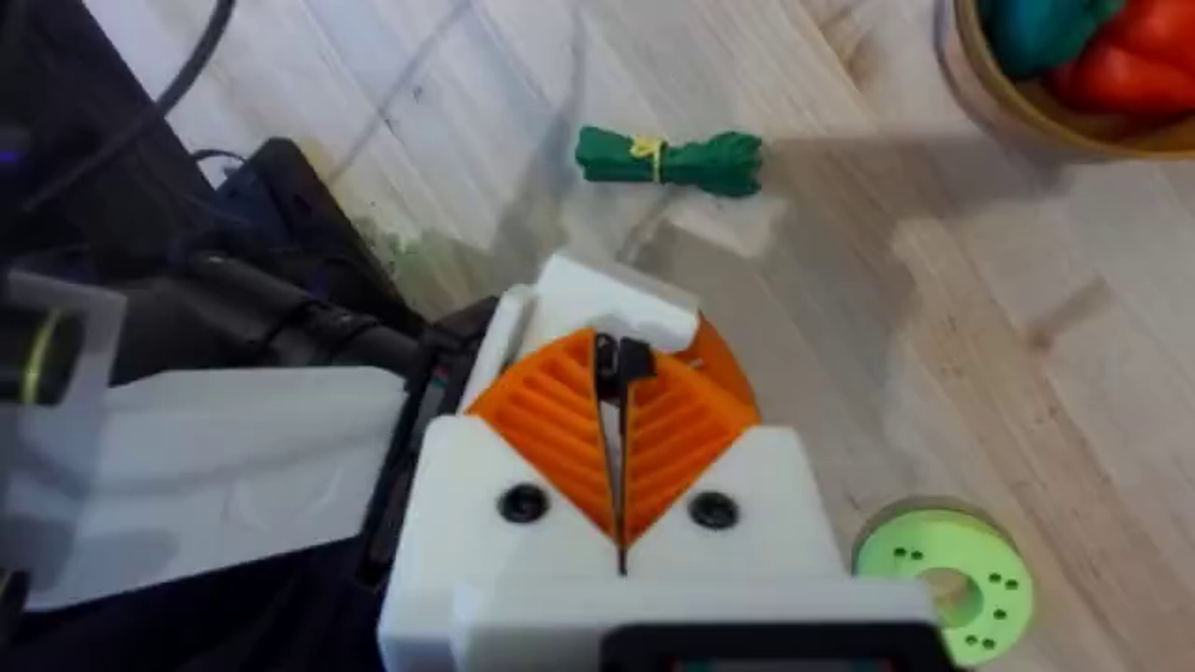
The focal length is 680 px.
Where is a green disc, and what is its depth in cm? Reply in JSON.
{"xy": [943, 572], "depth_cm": 38.0}
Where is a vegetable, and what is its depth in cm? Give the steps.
Pixel: (667, 159)
Edges: (575, 158), (760, 165)
Span in pixels = √((760 - 575)² + (165 - 158)²) = 185 px
True span ≈ 9.7 cm
Distance = focal length · true span / span in pixels = 680 · 9.7 / 185 = 35.7 cm
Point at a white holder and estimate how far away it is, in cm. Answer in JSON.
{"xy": [598, 295], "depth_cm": 21.4}
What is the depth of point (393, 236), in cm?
43.1
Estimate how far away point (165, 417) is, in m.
0.165
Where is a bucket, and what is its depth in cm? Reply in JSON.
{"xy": [1011, 103], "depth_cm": 25.6}
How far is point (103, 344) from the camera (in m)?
0.131
